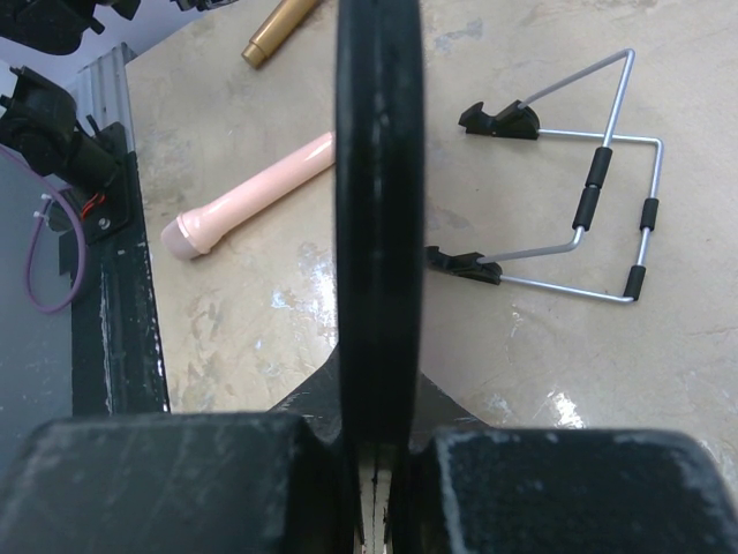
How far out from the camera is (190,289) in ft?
1.615

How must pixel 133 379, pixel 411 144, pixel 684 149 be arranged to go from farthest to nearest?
pixel 133 379 > pixel 684 149 > pixel 411 144

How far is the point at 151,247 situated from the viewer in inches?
21.20

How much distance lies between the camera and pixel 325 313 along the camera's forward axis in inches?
16.70

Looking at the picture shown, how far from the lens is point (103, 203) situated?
583 millimetres

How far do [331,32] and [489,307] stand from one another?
1.411 ft

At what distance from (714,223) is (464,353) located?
21.3 cm

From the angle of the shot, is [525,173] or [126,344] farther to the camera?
[126,344]

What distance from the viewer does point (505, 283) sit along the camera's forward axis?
376mm

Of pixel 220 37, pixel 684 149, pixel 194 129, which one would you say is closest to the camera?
pixel 684 149

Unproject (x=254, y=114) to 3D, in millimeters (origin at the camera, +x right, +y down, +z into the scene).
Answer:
(-157, -214, 571)

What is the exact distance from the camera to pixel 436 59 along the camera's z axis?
0.502m

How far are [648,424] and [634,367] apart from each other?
39 millimetres

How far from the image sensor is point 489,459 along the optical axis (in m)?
0.038

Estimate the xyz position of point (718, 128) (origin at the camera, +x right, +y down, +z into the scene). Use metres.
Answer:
(0.279, -0.127, 0.366)

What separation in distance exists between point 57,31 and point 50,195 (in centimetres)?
32.3

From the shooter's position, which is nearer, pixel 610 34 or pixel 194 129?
pixel 610 34

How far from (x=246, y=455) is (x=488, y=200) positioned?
401 millimetres

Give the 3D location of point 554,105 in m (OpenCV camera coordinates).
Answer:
(0.167, -0.169, 0.428)

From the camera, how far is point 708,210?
0.344m

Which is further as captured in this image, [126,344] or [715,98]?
[126,344]

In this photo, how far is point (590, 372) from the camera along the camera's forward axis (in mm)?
329

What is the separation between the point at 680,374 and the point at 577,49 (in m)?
0.324
